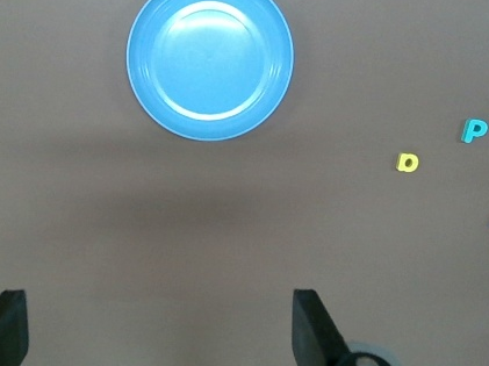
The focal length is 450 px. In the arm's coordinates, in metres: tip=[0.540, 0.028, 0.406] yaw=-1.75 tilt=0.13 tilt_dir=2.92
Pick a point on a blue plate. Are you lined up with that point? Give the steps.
Blue plate: pixel (210, 51)
Spot straight below the gripper: (182, 107)
Error right in the image ≈ 0.035 m
Error up in the image ≈ 0.068 m
Image right, in the arm's axes = (cos(yaw), sin(yaw)) = (cos(-1.75), sin(-1.75)) = (-0.178, -0.984)
Image up, in the arm's axes = (-sin(yaw), cos(yaw)) = (0.984, -0.178)
Move = error right × image right + error up × image up = 0.035 × (-0.178, -0.984) + 0.068 × (0.984, -0.178) = (0.061, -0.047) m
New position = tip + move = (0.540, 0.028) + (0.061, -0.047) = (0.601, -0.019) m
Distance to move = √(0.061² + (-0.047)²) = 0.077 m
Lined up (within 0.02 m)? 0.077 ≥ 0.02, so no
